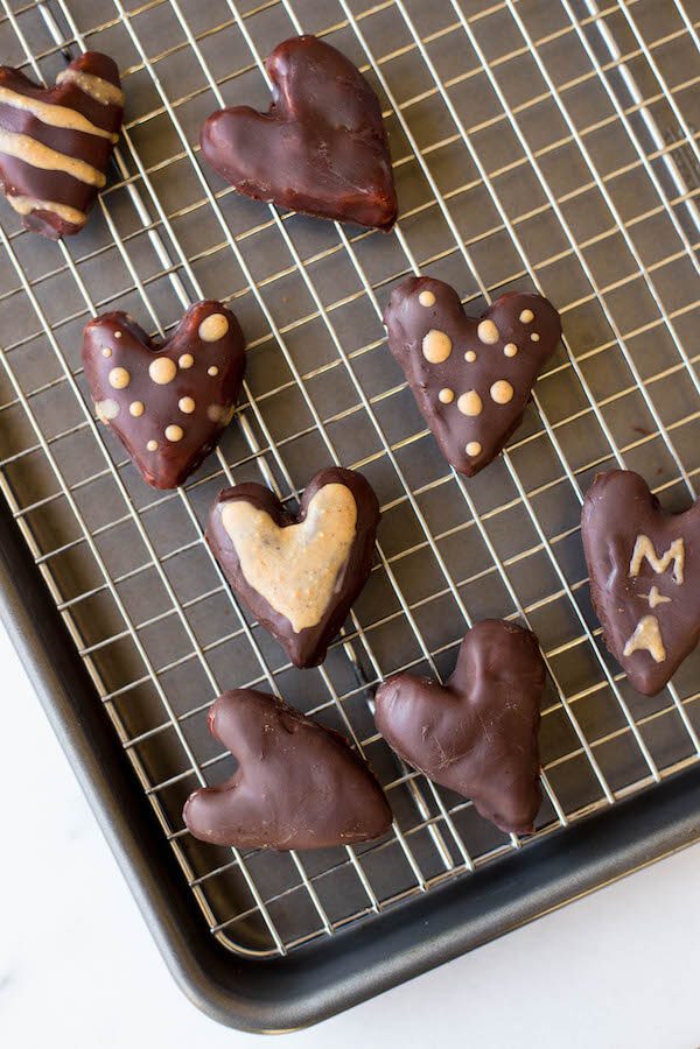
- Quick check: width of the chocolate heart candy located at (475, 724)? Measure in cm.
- 4.2 cm.
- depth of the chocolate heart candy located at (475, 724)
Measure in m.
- 0.403 m.
